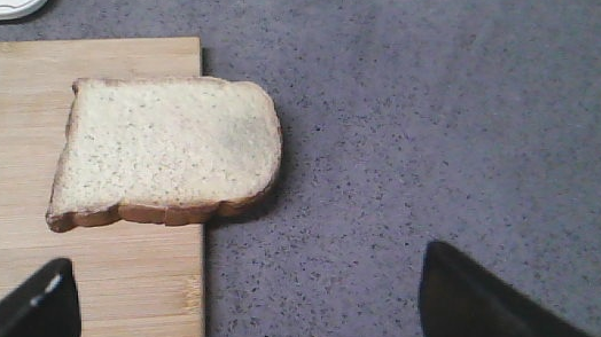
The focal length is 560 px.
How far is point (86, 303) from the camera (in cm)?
31.1
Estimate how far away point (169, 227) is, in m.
0.339
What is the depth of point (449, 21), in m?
0.472
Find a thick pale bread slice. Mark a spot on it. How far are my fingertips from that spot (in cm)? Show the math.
Where the fingertips would meet: pixel (257, 293), depth ≈ 11.7 cm
Thick pale bread slice: pixel (184, 150), depth ≈ 35.2 cm
Ahead = object depth - fingertip depth = 35.2 - 11.7 = 23.5 cm
Right of the fingertips ≈ -4.0 cm
Down from the fingertips ≈ -2.4 cm
Total distance = √(ahead² + right² + down²) = √(23.5² + (-4.0)² + (-2.4)²) = 24.0 cm
